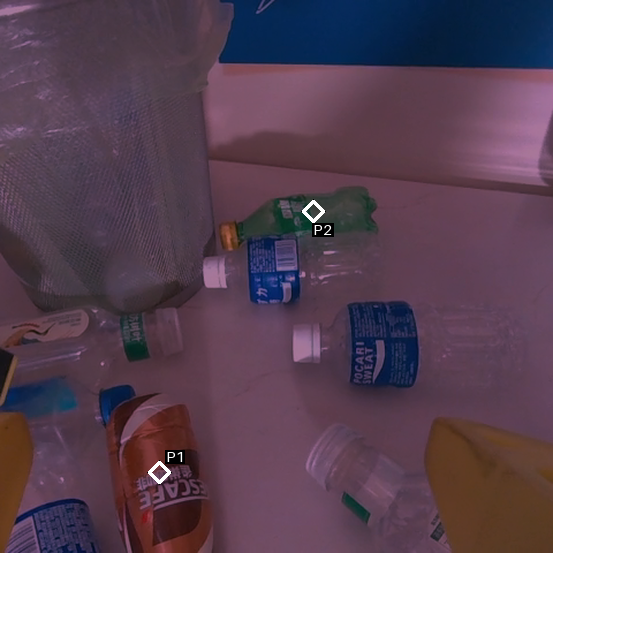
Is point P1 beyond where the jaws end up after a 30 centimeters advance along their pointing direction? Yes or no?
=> No
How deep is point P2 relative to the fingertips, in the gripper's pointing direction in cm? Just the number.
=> 35.9
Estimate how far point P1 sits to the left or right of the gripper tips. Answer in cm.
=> left by 4.0
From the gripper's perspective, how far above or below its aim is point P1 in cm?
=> down by 15.1
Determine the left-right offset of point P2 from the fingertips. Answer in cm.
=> right by 8.4
